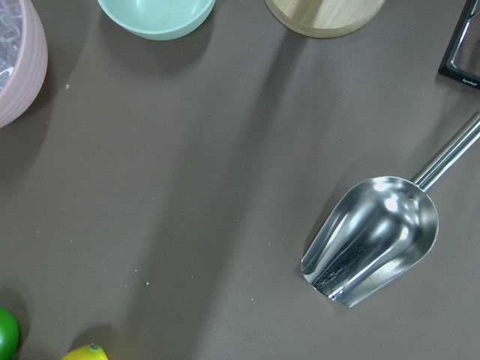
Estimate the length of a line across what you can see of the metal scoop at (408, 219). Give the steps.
True span ≈ 8.7 cm
Edge pixels: (380, 177), (429, 251)
Span in the image = √((429 - 380)² + (251 - 177)²) = 89 px
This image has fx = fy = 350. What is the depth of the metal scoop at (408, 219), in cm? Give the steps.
Distance = focal length × true span / span in the image = 350 × 8.7 / 89 = 34.2 cm
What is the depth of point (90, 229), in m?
0.39
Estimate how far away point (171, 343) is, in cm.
37.9
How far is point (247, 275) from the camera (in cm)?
38.1
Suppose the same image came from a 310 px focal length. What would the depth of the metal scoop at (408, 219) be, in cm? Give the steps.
Distance = focal length × true span / span in the image = 310 × 8.7 / 89 = 30.3 cm
